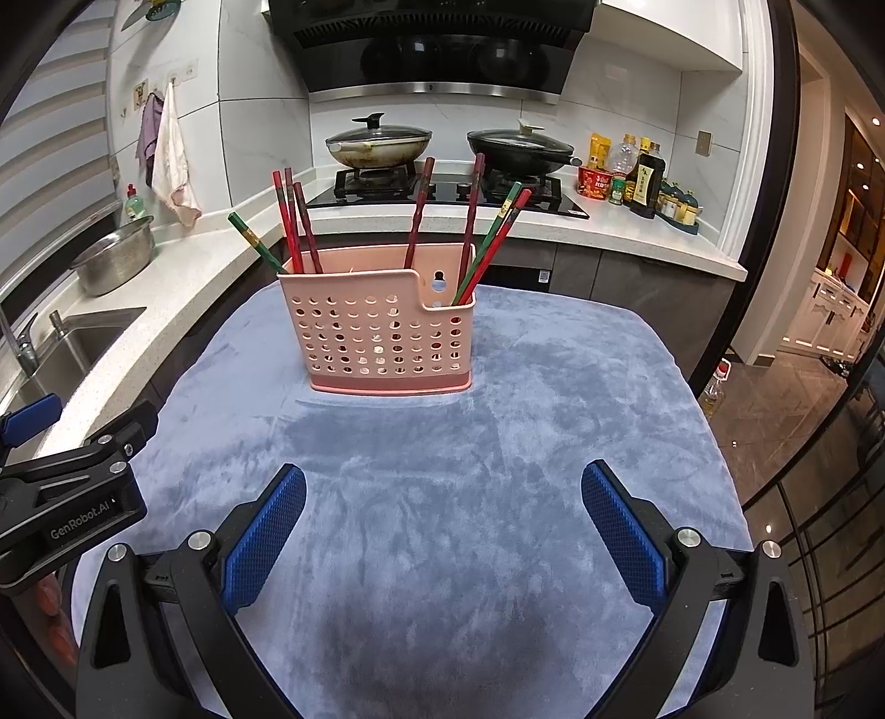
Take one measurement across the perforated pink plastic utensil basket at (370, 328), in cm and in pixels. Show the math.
Real size: about 15.9 cm
Edges: (375, 245), (379, 394)
Apparent size = sqrt((379 - 375)^2 + (394 - 245)^2) = 149 px
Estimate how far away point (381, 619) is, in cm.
20.0
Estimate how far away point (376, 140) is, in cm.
75.6
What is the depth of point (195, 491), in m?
0.259
